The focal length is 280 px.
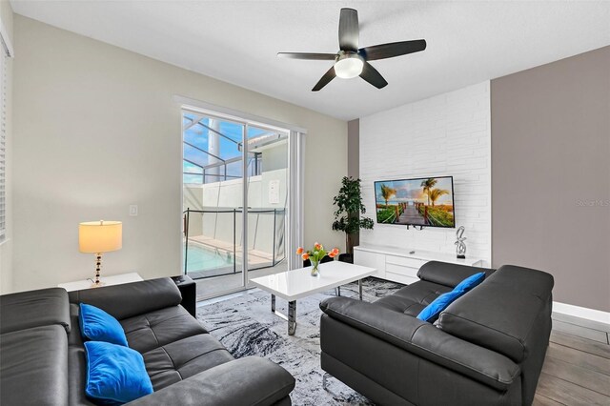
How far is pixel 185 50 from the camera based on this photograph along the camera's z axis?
2.92 m

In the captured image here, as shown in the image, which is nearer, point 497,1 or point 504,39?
point 497,1

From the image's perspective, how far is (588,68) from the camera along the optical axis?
2.95m

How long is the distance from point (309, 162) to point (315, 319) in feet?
8.70

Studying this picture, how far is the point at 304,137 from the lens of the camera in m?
4.63

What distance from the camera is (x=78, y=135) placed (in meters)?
2.64

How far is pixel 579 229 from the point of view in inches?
118

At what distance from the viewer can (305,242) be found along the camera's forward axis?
185 inches

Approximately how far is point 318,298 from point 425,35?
3.12 meters

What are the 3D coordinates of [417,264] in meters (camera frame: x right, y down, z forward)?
(1.58, 0.86, 3.88)

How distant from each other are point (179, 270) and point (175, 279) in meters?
0.61

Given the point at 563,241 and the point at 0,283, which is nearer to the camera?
the point at 0,283

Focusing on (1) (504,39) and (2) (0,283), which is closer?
(2) (0,283)

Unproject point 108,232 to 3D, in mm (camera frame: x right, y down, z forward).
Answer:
(-1681, 248, 2369)

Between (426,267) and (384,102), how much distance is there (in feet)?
8.93

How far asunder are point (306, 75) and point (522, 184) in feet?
9.71

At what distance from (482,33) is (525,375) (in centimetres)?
282

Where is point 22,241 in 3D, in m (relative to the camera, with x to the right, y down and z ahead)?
(-2.43, 0.33, 2.38)

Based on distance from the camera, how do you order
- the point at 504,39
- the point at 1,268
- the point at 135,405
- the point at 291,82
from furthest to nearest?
the point at 291,82, the point at 504,39, the point at 1,268, the point at 135,405

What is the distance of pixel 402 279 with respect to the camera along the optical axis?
13.3 ft

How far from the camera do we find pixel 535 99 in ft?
10.8

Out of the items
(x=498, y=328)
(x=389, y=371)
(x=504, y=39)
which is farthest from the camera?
(x=504, y=39)

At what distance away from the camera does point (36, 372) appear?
823 millimetres
